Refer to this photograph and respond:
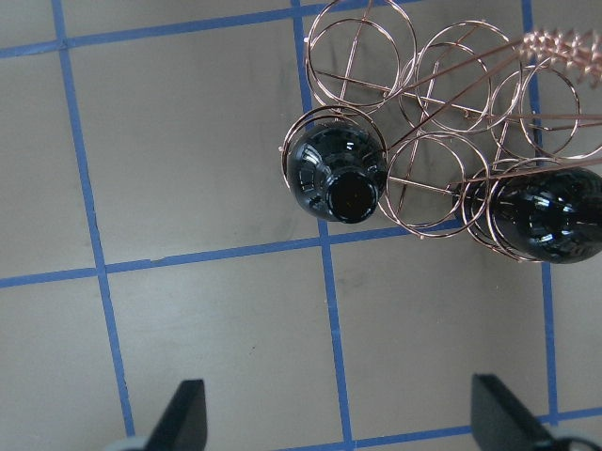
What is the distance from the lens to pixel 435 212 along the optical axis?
462 millimetres

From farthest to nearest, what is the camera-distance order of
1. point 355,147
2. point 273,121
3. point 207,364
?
point 207,364, point 273,121, point 355,147

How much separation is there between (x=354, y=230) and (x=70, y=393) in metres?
0.36

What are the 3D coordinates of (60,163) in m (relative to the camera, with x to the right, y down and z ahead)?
(-0.253, -0.065, 0.457)

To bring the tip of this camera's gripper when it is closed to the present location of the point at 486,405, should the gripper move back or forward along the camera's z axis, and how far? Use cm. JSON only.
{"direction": "back", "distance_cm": 2.8}

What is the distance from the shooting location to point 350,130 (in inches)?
11.87

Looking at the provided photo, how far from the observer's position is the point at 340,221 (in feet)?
0.71

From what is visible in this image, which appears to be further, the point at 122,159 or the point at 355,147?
the point at 122,159

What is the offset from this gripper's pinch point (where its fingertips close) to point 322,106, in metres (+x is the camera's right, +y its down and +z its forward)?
(0.007, -0.173, 0.263)

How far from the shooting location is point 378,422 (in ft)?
1.62

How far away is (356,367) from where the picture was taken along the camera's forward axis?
0.48 metres

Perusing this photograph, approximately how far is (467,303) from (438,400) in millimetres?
115

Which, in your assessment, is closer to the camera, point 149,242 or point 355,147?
point 355,147

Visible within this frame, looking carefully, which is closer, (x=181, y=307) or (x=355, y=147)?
(x=355, y=147)

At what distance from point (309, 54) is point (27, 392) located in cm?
47.8

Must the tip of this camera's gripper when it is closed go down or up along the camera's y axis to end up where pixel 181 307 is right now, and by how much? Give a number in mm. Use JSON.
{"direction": "down", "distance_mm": 32}

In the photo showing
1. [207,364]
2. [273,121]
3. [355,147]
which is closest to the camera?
[355,147]

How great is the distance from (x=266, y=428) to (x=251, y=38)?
423 millimetres

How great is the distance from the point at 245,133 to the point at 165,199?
109 mm

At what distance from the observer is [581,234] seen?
286mm

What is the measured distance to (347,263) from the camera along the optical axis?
0.47 metres

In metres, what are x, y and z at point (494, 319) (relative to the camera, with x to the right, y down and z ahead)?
(0.210, 0.104, 0.479)

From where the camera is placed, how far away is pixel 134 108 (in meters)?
0.45

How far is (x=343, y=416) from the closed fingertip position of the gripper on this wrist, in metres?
0.37

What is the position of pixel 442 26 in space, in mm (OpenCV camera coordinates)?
(142, -202, 443)

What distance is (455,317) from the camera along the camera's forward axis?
0.48m

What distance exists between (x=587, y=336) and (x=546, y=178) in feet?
0.90
